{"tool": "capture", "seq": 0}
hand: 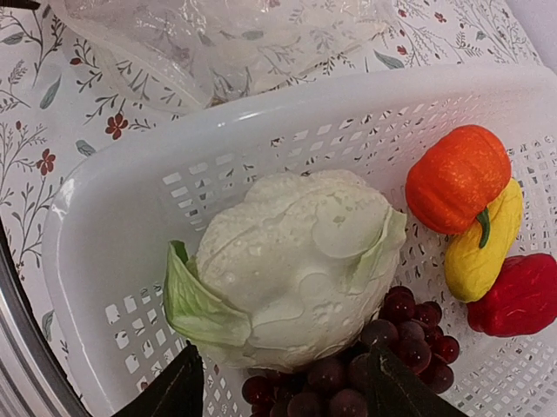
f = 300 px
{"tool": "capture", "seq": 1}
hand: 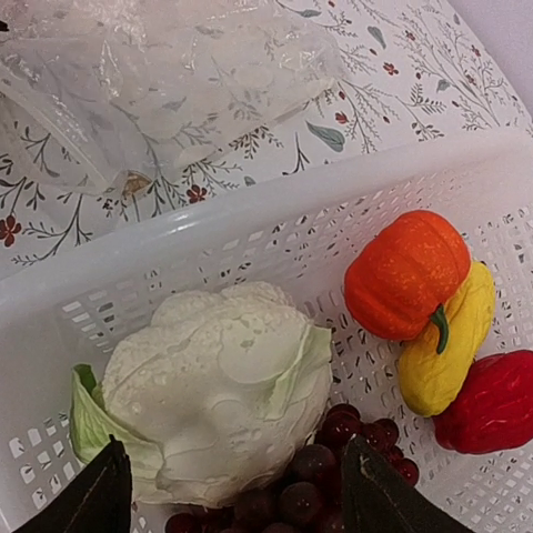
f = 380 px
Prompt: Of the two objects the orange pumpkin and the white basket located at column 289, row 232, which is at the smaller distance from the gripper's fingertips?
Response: the white basket

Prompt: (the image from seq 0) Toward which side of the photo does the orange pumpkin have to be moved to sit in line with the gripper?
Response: left

